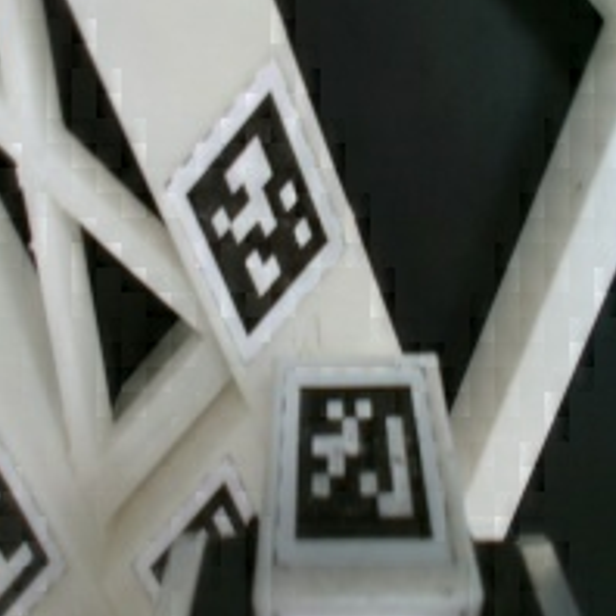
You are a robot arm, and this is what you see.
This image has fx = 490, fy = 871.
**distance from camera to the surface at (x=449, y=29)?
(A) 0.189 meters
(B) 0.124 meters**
A

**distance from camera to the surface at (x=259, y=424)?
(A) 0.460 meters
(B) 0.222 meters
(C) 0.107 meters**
C

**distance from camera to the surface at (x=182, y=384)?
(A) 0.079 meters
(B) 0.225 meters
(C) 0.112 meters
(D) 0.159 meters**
C

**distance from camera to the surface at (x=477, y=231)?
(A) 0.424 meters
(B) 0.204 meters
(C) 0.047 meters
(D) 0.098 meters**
B

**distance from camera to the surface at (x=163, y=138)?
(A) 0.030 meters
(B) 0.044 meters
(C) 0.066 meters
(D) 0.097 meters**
D

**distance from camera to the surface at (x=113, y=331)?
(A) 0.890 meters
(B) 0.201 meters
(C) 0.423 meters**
B

